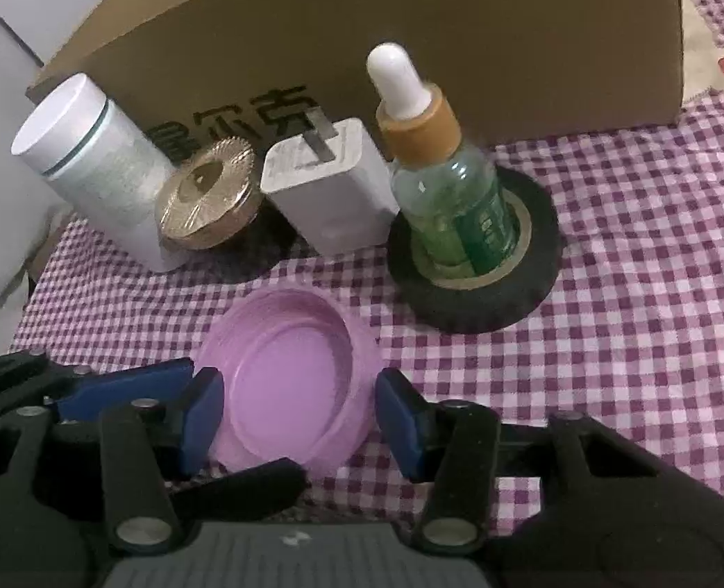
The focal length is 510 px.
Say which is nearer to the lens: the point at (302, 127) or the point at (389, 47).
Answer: the point at (389, 47)
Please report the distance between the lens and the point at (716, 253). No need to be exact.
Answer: 0.16 meters
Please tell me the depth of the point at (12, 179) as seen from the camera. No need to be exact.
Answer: 1.03 meters
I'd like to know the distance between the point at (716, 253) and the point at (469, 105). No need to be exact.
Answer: 0.12 meters
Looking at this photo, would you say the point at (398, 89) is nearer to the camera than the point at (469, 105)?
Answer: yes
